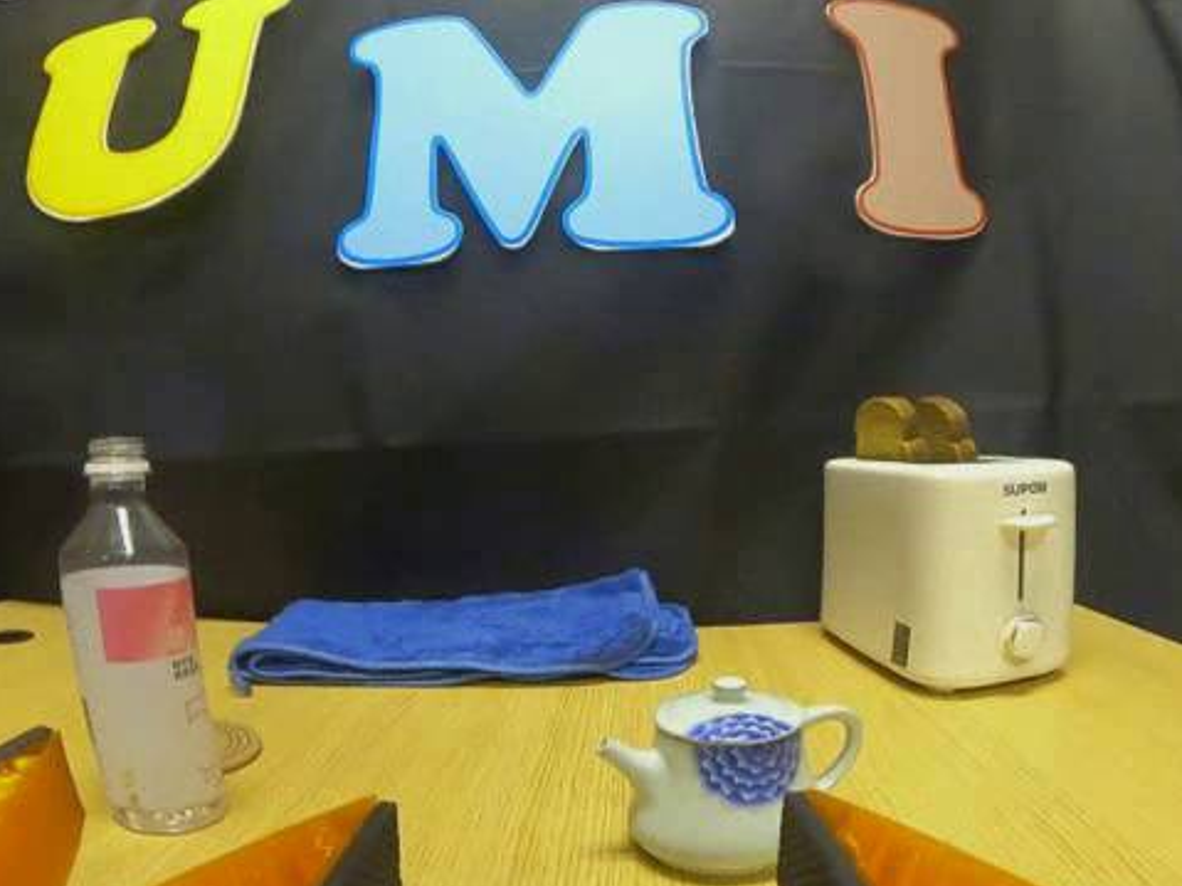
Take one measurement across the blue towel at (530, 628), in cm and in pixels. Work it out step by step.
Real size ≈ 34.8 cm
Edge pixels: (246, 637), (693, 623)
Size in pixels = √((693 − 246)² + (637 − 623)²) = 447 px
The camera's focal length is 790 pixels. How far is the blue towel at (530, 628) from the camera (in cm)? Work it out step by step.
Depth = focal length × real size ÷ size in pixels = 790 × 34.8 ÷ 447 = 61.5 cm
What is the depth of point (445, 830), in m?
0.326
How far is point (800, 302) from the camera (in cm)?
67.1
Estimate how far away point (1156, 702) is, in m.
0.388
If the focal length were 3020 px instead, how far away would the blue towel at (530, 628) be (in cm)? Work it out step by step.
Depth = focal length × real size ÷ size in pixels = 3020 × 34.8 ÷ 447 = 235.1 cm
